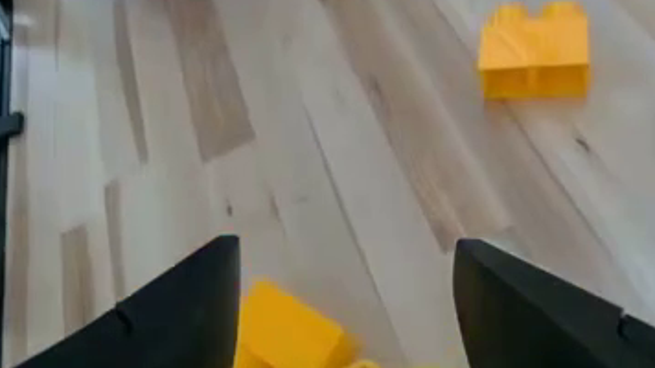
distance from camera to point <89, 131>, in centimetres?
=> approximately 51.9cm
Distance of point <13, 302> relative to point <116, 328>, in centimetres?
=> approximately 44.6cm
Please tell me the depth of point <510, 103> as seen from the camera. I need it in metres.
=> approximately 0.394m
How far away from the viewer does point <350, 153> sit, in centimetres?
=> approximately 41.6cm
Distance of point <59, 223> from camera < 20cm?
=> no
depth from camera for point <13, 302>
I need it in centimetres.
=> approximately 45.2cm
